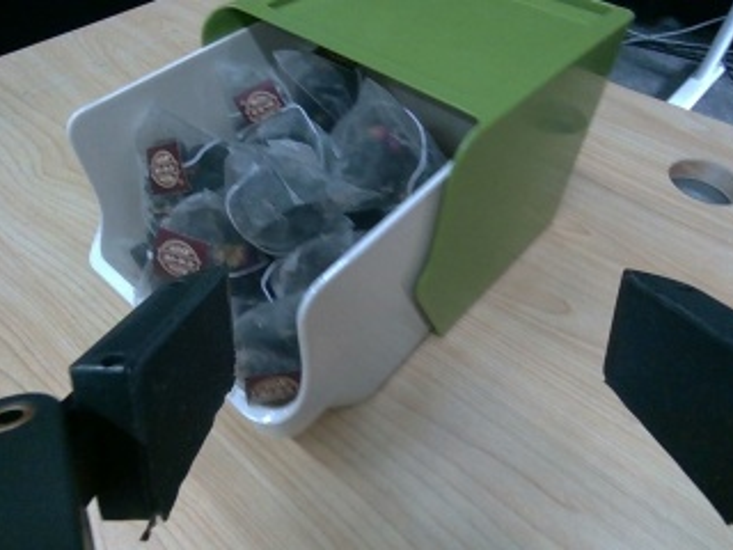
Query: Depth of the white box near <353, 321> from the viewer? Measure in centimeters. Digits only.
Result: 17.0
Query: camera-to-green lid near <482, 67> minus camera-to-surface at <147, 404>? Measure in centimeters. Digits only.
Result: 12.5
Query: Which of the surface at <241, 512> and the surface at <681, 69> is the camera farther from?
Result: surface at <681, 69>
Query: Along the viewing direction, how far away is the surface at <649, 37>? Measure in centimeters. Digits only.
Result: 169.4
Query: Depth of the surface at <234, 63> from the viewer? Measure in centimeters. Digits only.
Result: 23.3
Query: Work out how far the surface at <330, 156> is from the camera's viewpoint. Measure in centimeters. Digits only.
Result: 19.0
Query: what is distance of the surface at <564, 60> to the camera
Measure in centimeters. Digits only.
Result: 19.0
